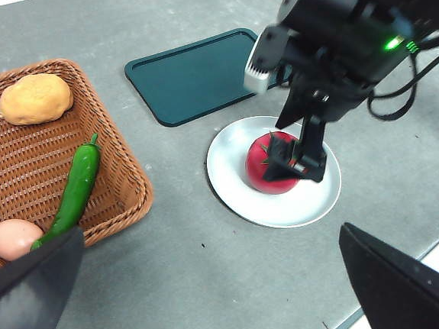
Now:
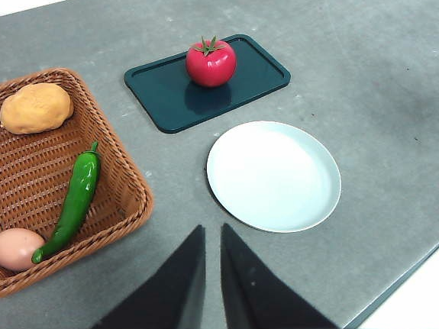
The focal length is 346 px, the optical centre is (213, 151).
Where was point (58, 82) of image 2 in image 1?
[58, 73]
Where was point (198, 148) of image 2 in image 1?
[198, 142]
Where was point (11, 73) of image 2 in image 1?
[10, 63]
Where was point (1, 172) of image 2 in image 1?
[0, 162]
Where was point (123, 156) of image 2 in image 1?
[123, 148]
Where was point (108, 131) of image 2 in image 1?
[107, 123]
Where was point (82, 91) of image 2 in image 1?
[82, 83]
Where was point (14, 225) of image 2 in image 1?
[13, 216]
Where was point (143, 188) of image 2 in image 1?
[142, 181]
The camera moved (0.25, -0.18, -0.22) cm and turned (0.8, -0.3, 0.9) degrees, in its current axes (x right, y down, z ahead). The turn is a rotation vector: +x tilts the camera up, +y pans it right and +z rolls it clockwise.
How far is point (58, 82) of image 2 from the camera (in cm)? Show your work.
In image 1: (58, 73)
Lens distortion: small
Without the rotation = (58, 73) rotated by (-0.8, 0.3, -0.9) degrees = (59, 81)
Disparity in x = 59 - 58 = 1 px, too small to triangulate
Depth by eye ~ 50.9 cm
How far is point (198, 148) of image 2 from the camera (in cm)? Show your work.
In image 1: (198, 142)
Lens distortion: small
Without the rotation = (198, 142) rotated by (-0.8, 0.3, -0.9) degrees = (200, 147)
Disparity in x = 200 - 198 = 2 px, too small to triangulate
Depth by eye ~ 52.0 cm
